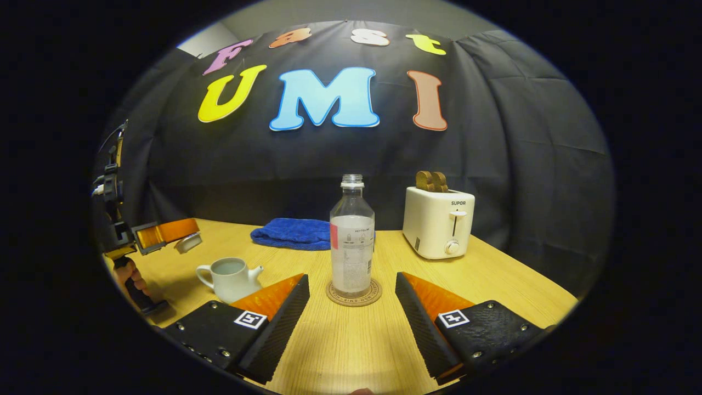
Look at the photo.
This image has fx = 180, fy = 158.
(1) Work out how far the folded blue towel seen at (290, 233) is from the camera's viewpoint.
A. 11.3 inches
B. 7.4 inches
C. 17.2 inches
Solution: C.
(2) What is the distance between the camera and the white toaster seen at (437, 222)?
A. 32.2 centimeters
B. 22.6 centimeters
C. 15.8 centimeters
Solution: A.
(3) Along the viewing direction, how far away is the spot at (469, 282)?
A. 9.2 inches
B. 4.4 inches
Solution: A.
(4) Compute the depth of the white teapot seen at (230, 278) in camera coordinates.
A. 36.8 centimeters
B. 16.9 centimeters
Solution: B.
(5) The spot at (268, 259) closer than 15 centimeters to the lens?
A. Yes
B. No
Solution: B.
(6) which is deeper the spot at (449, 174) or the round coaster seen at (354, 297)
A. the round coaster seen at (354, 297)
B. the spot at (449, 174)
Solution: B.
